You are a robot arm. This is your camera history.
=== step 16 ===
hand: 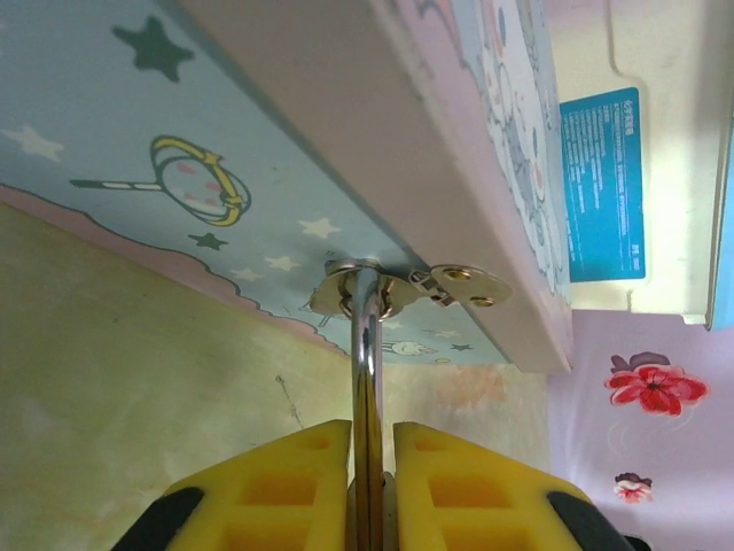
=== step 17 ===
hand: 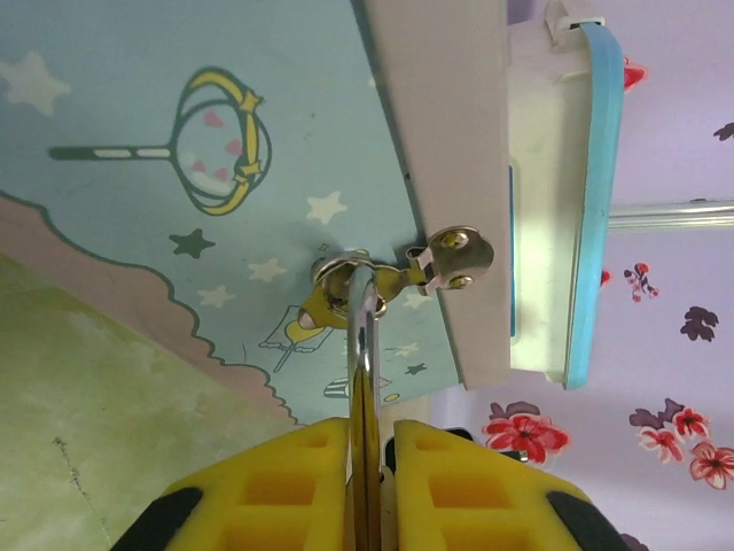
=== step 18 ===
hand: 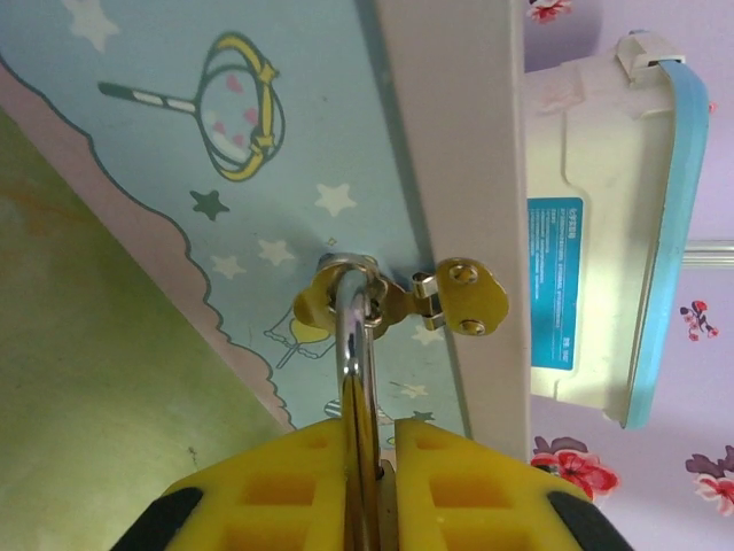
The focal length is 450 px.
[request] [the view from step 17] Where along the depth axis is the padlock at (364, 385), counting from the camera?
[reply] 7.8 cm
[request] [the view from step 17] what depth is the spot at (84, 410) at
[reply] 12.5 cm
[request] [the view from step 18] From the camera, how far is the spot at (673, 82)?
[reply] 28.5 cm
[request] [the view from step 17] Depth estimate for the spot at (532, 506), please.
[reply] 6.1 cm
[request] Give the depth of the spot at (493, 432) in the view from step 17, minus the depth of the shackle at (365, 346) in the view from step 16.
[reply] 60.8 cm
